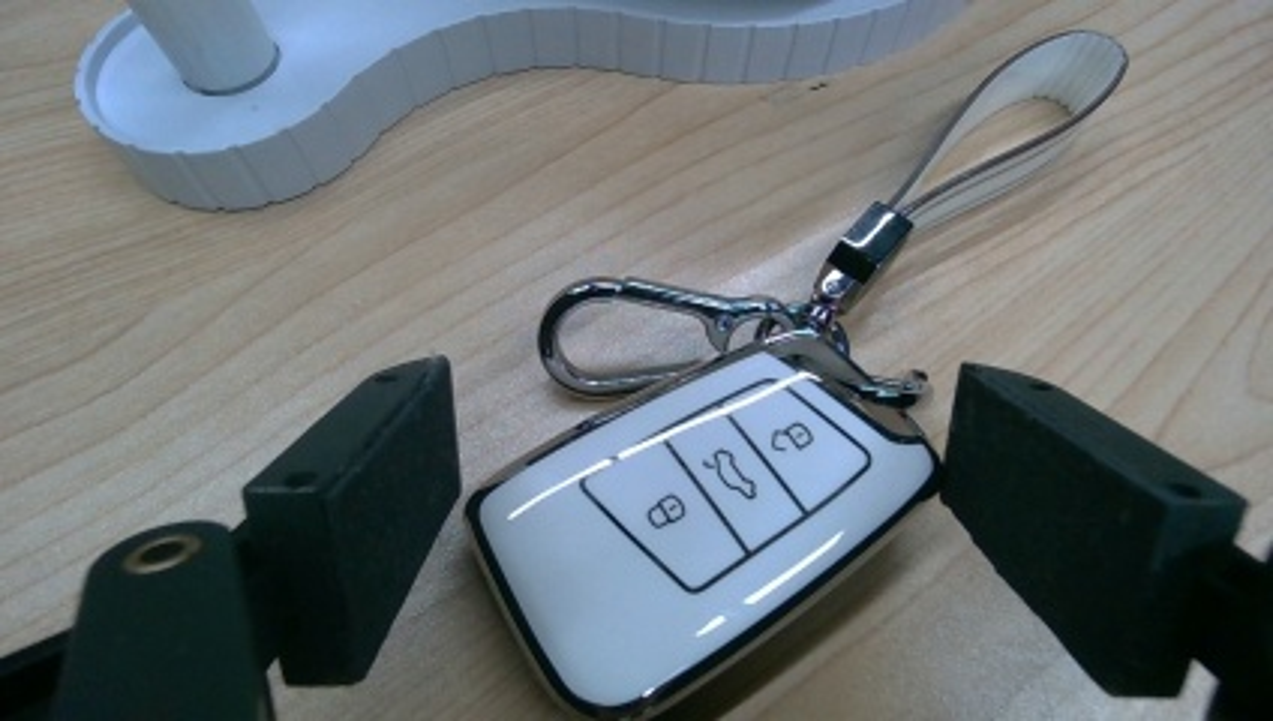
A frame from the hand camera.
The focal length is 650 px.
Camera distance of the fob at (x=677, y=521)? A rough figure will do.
I'd estimate 9 cm.

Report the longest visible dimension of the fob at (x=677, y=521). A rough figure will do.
6 cm end to end.

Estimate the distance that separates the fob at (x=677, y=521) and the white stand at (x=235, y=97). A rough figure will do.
It's about 12 cm.

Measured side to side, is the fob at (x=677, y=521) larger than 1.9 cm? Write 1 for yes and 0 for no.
1

